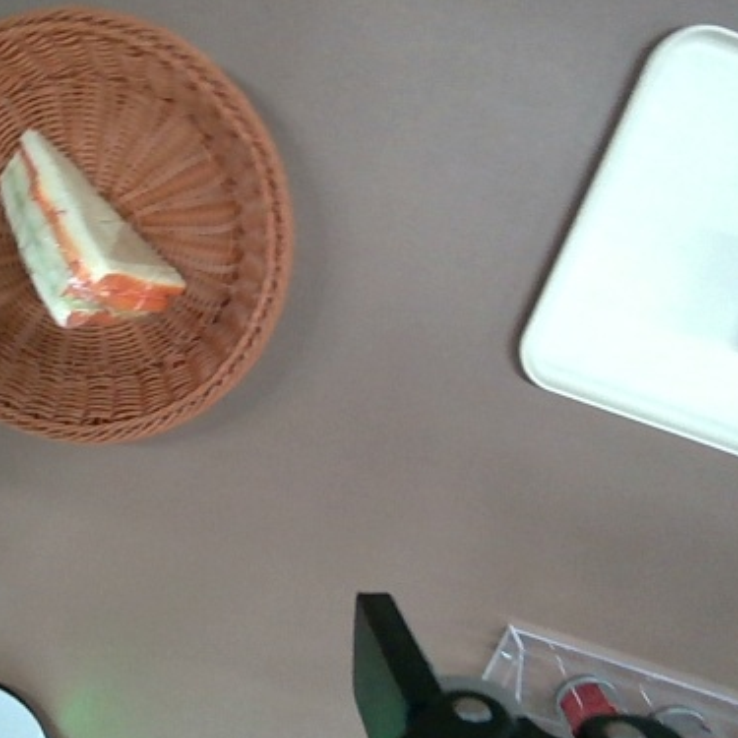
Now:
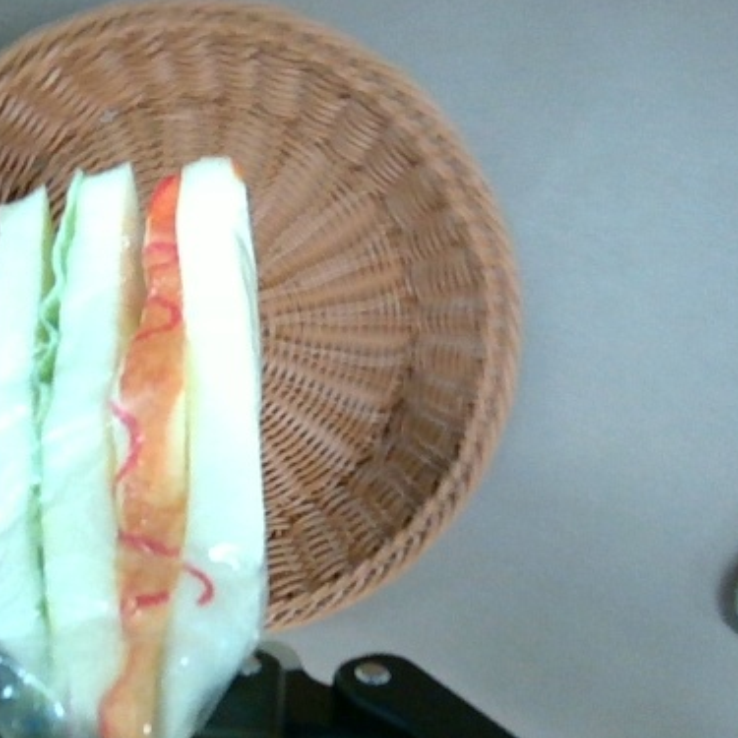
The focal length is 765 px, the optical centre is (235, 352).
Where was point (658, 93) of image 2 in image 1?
[366, 5]
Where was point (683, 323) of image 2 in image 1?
[427, 162]
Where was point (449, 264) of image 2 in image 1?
[237, 152]
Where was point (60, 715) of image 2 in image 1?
moved
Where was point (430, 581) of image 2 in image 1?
[299, 384]
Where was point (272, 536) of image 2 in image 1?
[172, 366]
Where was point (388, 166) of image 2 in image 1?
[185, 94]
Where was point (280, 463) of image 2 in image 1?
[169, 314]
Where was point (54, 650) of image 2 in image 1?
moved
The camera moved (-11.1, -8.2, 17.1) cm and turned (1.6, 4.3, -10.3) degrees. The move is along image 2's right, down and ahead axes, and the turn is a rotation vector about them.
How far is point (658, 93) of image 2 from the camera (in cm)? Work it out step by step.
Same point in image 1: (366, 5)
Lens distortion: small
Without the rotation = (366, 5) rotated by (-1.6, -4.3, 10.3) degrees = (363, 58)
Shift in x = 363 - 658 = -295 px
Pixels from centre = 363 - 235 = 128 px
Depth = (focal length · move right - pixels from centre · move ahead) / shift = (765 · (-11.1) - 128 · 17.1) / (-295) = (-8491.5 - 2188.8) / (-295) = -10680.3 / (-295) = 36.2 cm
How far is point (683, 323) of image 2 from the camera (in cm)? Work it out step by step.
Same point in image 1: (427, 162)
Lens distortion: small
Without the rotation = (427, 162) rotated by (-1.6, -4.3, 10.3) degrees = (394, 219)
Shift in x = 394 - 683 = -289 px
Pixels from centre = 394 - 235 = 159 px
Depth = (focal length · move right - pixels from centre · move ahead) / shift = (765 · (-11.1) - 159 · 17.1) / (-289) = (-8491.5 - 2718.9) / (-289) = -11210.4 / (-289) = 38.8 cm
